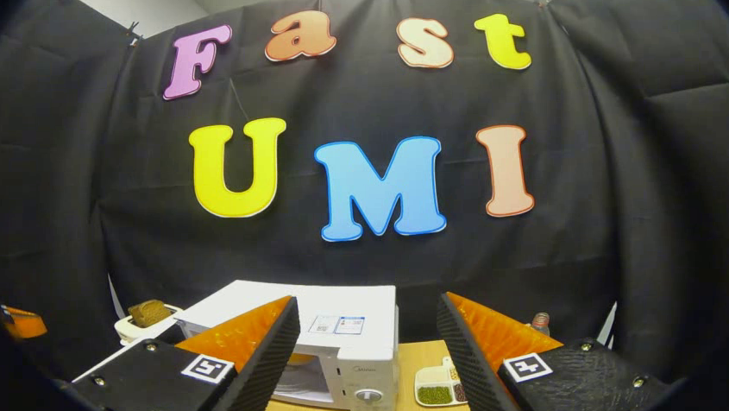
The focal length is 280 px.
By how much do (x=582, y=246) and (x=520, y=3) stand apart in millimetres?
1020

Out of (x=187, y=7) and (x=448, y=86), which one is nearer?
(x=448, y=86)

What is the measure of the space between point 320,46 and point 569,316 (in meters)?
1.259

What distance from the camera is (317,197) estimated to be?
0.707 metres

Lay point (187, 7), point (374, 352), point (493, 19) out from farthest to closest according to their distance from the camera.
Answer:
point (187, 7) → point (493, 19) → point (374, 352)

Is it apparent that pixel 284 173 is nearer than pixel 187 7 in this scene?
Yes

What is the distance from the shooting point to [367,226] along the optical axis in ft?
2.324

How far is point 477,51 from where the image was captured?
26.28 inches

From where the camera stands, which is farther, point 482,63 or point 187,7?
point 187,7

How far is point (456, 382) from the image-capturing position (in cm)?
45.0

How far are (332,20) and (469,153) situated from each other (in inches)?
25.01

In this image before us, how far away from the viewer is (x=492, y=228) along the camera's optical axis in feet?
2.259

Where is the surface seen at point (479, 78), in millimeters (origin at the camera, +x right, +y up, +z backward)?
(335, 414, -672)

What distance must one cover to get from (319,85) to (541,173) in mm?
693

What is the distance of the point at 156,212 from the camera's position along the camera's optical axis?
2.372 ft

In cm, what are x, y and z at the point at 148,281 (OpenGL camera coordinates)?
(-76.2, -32.4, -72.1)

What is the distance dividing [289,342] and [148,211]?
2.986 feet

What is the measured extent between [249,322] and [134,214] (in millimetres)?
963

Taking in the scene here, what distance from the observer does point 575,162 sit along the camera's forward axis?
635 mm

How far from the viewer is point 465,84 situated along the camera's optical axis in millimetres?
676

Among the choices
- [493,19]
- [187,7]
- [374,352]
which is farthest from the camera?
[187,7]

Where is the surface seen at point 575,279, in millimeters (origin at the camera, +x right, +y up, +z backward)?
(659, -281, -651)

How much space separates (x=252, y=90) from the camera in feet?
2.291
